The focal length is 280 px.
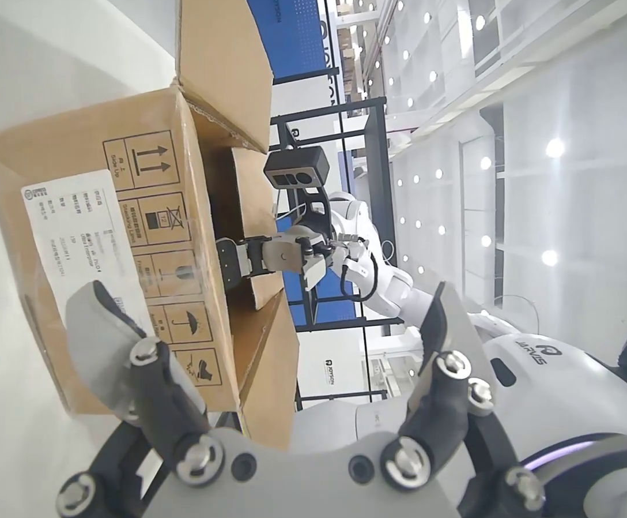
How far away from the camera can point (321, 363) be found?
11.277 ft

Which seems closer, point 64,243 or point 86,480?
point 86,480

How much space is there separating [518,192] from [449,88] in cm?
215.2

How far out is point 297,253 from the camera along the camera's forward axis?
316 mm

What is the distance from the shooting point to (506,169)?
454.3 cm

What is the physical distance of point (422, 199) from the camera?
647.5 cm

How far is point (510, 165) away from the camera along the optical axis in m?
4.460

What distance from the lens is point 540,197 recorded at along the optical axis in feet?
13.274

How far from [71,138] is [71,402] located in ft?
0.703

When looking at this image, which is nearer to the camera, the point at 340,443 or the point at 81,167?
the point at 81,167

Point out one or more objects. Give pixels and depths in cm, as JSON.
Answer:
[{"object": "box", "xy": [123, 224], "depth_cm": 18.2}]

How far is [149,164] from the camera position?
17.3cm

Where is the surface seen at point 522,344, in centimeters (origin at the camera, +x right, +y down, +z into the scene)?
(35.4, 14.3, 45.7)

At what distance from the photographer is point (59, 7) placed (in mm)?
246

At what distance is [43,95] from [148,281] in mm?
213

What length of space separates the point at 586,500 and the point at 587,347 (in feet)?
15.931

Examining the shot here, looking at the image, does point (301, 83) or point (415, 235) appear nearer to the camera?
point (301, 83)

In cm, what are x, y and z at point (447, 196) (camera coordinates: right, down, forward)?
(275.0, -128.2, 577.2)
